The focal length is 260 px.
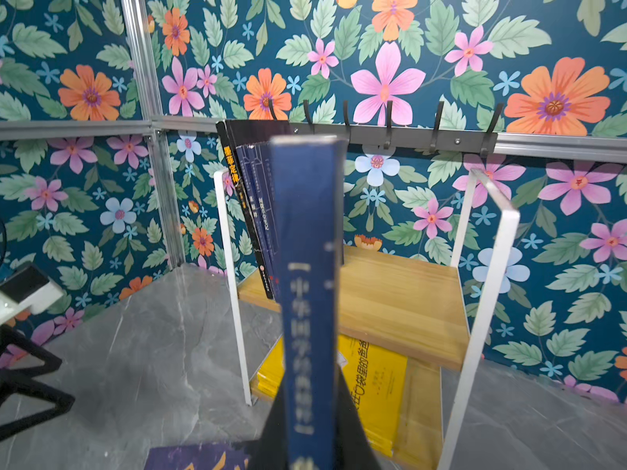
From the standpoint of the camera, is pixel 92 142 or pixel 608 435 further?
pixel 92 142

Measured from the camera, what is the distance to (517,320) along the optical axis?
521 mm

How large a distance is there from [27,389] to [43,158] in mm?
491

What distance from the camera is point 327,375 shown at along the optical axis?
0.168 feet

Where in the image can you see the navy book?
(305,284)

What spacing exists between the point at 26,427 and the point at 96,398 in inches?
8.39

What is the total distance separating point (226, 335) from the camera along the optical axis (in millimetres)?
576

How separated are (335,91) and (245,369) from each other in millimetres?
489

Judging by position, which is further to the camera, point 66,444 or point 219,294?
point 219,294

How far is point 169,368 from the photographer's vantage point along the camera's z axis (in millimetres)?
498

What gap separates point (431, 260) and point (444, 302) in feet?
0.69

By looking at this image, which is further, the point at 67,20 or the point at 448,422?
the point at 67,20

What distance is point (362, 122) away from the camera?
20.19 inches

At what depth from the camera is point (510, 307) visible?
0.52m

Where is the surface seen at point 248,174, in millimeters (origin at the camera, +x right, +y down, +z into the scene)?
(-72, -64, 293)

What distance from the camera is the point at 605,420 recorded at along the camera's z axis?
1.445 feet

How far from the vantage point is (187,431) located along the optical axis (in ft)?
1.33

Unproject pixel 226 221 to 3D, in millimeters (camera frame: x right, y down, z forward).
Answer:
(-104, -16, 317)
